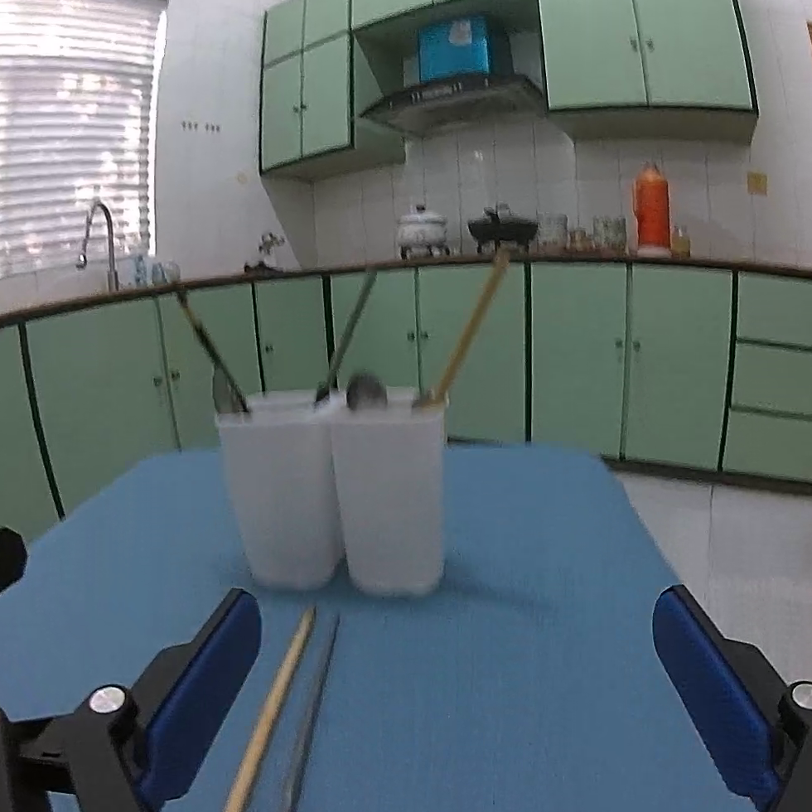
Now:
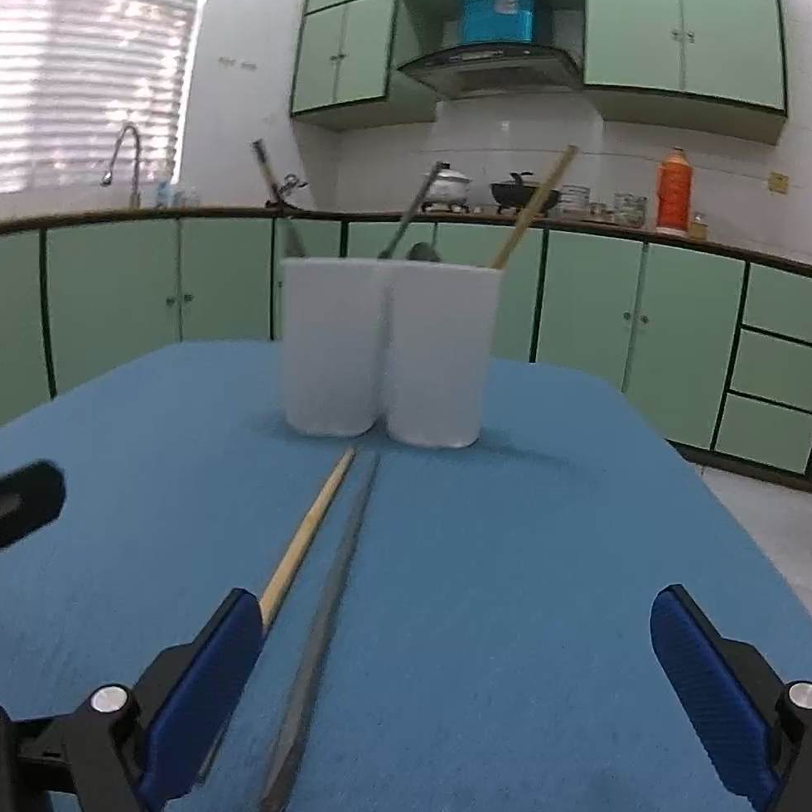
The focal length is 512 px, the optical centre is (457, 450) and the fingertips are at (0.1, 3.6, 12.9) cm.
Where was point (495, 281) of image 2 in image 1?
[437, 425]
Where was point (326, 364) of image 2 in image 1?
[276, 526]
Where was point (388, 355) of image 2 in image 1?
[338, 506]
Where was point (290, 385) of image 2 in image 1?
[247, 537]
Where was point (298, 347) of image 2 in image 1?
[250, 503]
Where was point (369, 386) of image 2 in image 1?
[325, 533]
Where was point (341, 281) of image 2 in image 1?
[279, 440]
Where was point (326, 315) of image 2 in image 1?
[270, 471]
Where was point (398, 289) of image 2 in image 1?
[337, 446]
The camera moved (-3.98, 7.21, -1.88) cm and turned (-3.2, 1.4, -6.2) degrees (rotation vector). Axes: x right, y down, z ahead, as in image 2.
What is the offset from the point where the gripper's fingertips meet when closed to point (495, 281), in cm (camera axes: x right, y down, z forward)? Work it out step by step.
Match in image 1: (437, 425)
Lens distortion: small
With the camera's turn undone = (437, 425) rotated by (3.2, -1.4, 6.2) degrees = (429, 394)
Disparity in y = 394 − 281 = 113 px
Pixels from centre = 394 − 450 = -56 px
Depth = (focal length × move down − pixels from centre × move ahead) ÷ disparity = (512 × 7.21 − (-56) × (-1.88)) ÷ 113 = (3691.52 − 105.28) ÷ 113 = 3586.24 ÷ 113 = 31.7 cm
Right of the camera ≈ 2.5 cm
Down from the camera ≈ -10.9 cm
From the fingertips = (right, down, depth) − fingertips = (2.5, -10.9, 31.7) − (0.1, 3.6, 12.9) = (2.4, -14.5, 18.8) cm
Would the fingertips close on that exact spot? no
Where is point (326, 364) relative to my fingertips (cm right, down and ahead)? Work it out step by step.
Match in image 1: (276, 526)
Lens distortion: small
With the camera's turn undone = (276, 526) rotated by (3.2, -1.4, 6.2) degrees = (257, 477)
Disparity in y = 477 − 364 = 113 px
Pixels from centre = 477 − 450 = 27 px
Depth = (focal length × move down − pixels from centre × move ahead) ÷ disparity = (512 × 7.21 − 27 × (-1.88)) ÷ 113 = (3691.52 − (-50.76)) ÷ 113 = 3742.28 ÷ 113 = 33.1 cm
Right of the camera ≈ -8.7 cm
Down from the camera ≈ -5.8 cm
From the fingertips = (right, down, depth) − fingertips = (-8.7, -5.8, 33.1) − (0.1, 3.6, 12.9) = (-8.8, -9.4, 20.2) cm
Would the fingertips close on that exact spot? no
